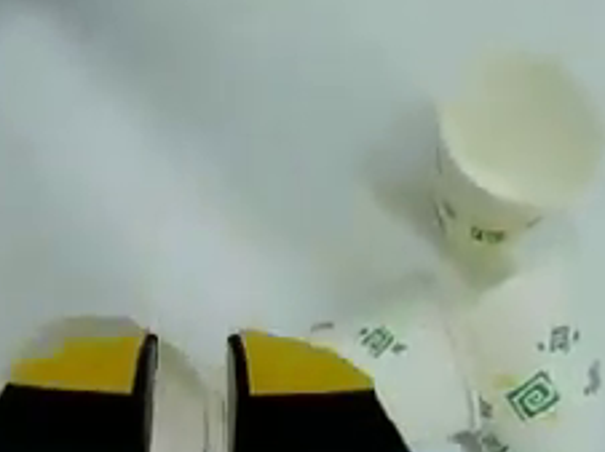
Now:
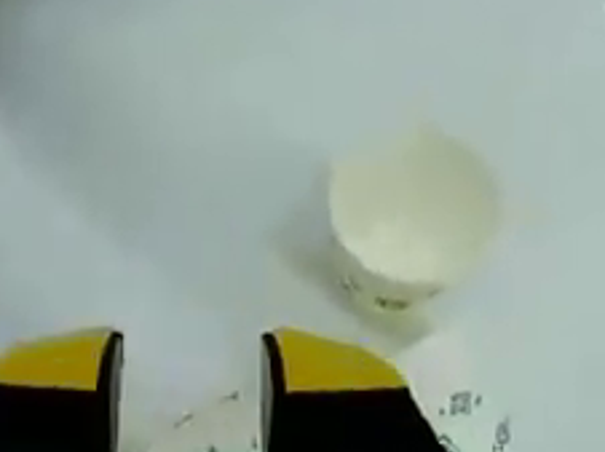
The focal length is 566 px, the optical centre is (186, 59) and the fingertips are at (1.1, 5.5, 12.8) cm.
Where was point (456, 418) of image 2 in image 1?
[554, 355]
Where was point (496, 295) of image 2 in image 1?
[580, 239]
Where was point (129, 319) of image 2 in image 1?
[200, 256]
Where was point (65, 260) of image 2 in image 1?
[135, 185]
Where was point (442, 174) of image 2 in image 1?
[554, 103]
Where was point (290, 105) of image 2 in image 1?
[374, 37]
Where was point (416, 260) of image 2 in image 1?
[528, 183]
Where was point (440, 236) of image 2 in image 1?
[550, 161]
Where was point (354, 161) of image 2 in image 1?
[462, 83]
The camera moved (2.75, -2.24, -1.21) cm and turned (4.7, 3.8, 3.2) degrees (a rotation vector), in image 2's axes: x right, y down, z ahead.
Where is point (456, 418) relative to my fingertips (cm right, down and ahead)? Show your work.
Same point in image 1: (554, 355)
Lens distortion: too large to triangulate
Depth ~ 16.2 cm
Right of the camera ~ 10.1 cm
Down from the camera ~ 13.4 cm
From the fingertips = (right, down, depth) - fingertips = (10.1, 13.4, 16.2) - (1.1, 5.5, 12.8) = (9.0, 7.9, 3.4) cm
Between the fingers? no
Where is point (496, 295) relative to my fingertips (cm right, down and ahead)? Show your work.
Same point in image 1: (580, 239)
Lens distortion: too large to triangulate
Depth ~ 24.3 cm
Right of the camera ~ 16.1 cm
Down from the camera ~ 12.2 cm
From the fingertips = (right, down, depth) - fingertips = (16.1, 12.2, 24.3) - (1.1, 5.5, 12.8) = (15.0, 6.7, 11.5) cm
Between the fingers? no
